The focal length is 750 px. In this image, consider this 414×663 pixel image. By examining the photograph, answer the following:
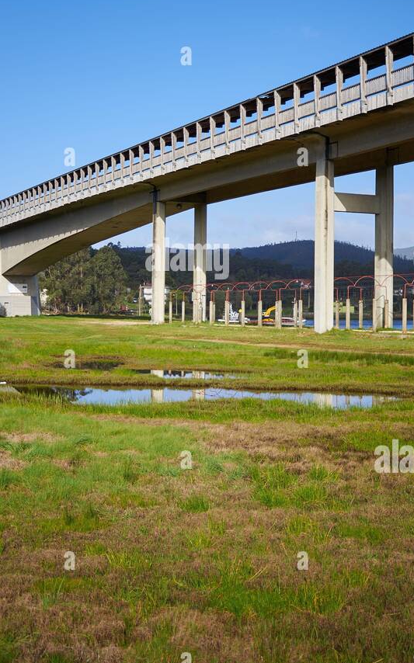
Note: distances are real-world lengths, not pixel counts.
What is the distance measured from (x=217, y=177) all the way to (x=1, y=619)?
48.6m

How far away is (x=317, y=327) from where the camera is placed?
39.9 meters

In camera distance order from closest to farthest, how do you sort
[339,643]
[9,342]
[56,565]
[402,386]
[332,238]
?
[339,643] → [56,565] → [402,386] → [9,342] → [332,238]

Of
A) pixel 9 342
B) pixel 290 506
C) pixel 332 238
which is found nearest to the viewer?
pixel 290 506

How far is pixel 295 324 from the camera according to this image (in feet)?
184

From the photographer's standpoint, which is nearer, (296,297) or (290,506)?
(290,506)

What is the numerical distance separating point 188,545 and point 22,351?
24.4 m

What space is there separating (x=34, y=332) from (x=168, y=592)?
127 feet

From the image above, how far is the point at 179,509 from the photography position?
24.2ft

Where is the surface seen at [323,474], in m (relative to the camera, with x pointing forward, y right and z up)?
(8.88, 1.36, -1.67)

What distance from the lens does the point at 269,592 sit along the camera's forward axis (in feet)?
17.2

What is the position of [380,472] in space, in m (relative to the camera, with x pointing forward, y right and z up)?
(9.10, 2.07, -1.68)

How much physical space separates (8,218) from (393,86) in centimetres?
5037

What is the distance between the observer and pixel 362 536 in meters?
6.58

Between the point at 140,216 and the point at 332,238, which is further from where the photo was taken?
the point at 140,216

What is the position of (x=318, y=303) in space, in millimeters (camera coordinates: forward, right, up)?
(40590, 6059, 1557)

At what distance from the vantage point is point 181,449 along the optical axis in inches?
408

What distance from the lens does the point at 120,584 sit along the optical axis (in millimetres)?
5401

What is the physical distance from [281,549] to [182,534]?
2.94 feet

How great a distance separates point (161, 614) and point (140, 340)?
32.4 metres

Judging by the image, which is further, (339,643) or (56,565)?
(56,565)

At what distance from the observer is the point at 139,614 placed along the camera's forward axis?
491cm

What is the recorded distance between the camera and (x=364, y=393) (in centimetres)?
1806
